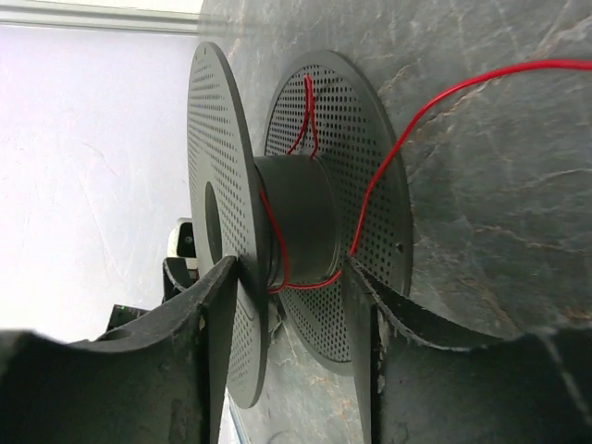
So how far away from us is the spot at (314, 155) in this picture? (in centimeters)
21.3 centimeters
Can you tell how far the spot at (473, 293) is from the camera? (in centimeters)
12.1 centimeters
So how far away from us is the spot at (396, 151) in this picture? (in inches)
5.8 inches
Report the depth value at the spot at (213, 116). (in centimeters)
16.0 centimeters
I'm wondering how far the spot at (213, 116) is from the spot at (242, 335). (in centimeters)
9.6 centimeters
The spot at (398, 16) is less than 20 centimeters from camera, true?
Yes
